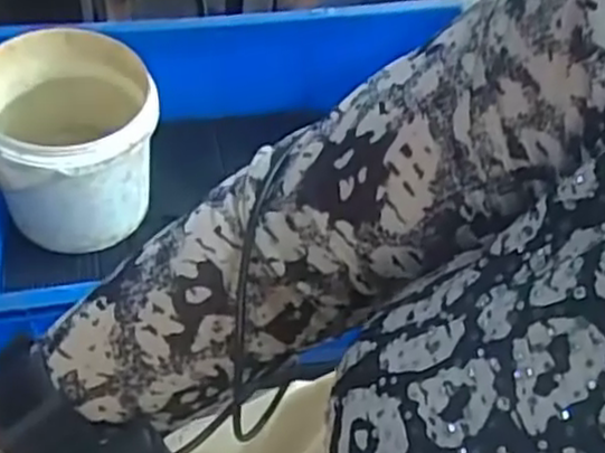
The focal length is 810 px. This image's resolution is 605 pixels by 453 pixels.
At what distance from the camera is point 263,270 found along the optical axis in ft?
1.11

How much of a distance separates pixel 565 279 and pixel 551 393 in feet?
0.10

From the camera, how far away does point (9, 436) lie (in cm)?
34.8

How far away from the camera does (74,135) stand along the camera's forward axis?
32.05 inches

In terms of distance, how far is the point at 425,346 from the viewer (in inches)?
9.66

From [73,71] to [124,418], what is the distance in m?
0.52

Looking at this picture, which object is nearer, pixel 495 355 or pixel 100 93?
pixel 495 355

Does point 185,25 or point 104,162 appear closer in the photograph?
point 104,162

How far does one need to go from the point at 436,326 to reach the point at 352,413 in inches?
1.55

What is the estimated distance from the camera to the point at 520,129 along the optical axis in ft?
0.83

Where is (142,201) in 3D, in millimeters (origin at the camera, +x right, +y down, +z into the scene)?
(-158, -24, 799)

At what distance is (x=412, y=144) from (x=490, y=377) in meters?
0.09

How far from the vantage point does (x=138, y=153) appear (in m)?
0.72

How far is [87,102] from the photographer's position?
81.0 cm

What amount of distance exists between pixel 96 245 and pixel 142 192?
2.70 inches

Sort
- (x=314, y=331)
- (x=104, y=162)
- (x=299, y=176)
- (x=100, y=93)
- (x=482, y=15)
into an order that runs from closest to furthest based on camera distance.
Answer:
(x=482, y=15), (x=299, y=176), (x=314, y=331), (x=104, y=162), (x=100, y=93)

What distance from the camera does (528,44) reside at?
0.25 metres

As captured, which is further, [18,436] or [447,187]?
[18,436]

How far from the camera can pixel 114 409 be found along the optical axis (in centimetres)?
35.6

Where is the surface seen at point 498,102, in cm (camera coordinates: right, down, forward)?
(6.2, -3.9, 25.7)

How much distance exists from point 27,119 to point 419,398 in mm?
636

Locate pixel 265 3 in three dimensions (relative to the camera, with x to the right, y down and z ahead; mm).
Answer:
(-116, -696, 2543)

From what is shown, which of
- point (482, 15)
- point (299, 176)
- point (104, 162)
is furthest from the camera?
point (104, 162)
